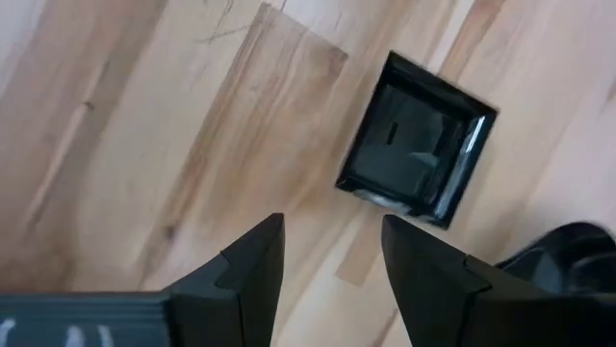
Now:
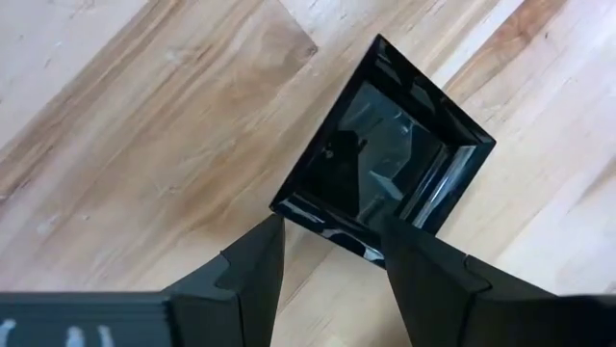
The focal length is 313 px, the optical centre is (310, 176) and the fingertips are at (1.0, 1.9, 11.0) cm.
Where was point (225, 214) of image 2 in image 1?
[317, 192]
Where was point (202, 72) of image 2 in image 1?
[276, 97]
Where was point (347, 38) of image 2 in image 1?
[366, 39]
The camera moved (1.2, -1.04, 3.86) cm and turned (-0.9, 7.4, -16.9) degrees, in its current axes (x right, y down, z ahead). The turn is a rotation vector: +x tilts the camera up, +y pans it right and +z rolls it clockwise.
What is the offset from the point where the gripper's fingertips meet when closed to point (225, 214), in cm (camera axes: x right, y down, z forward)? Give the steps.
In image 1: (317, 192)
Lens distortion: small
Without the rotation = (317, 192) rotated by (0.9, -7.4, 16.9) degrees = (273, 183)
Parallax in x = 273 - 225 = 48 px
Pixels from centre = 273 - 310 = -37 px
Depth = (focal length * move right - pixels from centre * move ahead) / parallax = (313 * 1.2 - (-37) * 3.86) / 48 = (375.6 - (-142.82)) / 48 = 518.42 / 48 = 10.8 cm
Right of the camera = (x - centre x) * depth / focal length = (225 - 310) * 10.8 / 313 = -2.9 cm
Down from the camera = (y - centre y) * depth / focal length = (214 - 176) * 10.8 / 313 = 1.3 cm
From the fingertips = (right, down, depth) - fingertips = (-2.9, 1.3, 10.8) - (1.0, 1.9, 11.0) = (-3.9, -0.6, -0.2) cm
Is that point where the fingertips would close? maybe
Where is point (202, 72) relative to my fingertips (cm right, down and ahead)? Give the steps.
In image 1: (276, 97)
Lens distortion: small
Without the rotation = (276, 97) rotated by (0.9, -7.4, 16.9) degrees = (261, 78)
Parallax in x = 261 - 202 = 59 px
Pixels from centre = 261 - 310 = -49 px
Depth = (focal length * move right - pixels from centre * move ahead) / parallax = (313 * 1.2 - (-49) * 3.86) / 59 = (375.6 - (-189.14)) / 59 = 564.74 / 59 = 9.6 cm
Right of the camera = (x - centre x) * depth / focal length = (202 - 310) * 9.6 / 313 = -3.3 cm
Down from the camera = (y - centre y) * depth / focal length = (72 - 176) * 9.6 / 313 = -3.2 cm
From the fingertips = (right, down, depth) - fingertips = (-3.3, -3.2, 9.6) - (1.0, 1.9, 11.0) = (-4.3, -5.1, -1.4) cm
Is that point where the fingertips would close? no
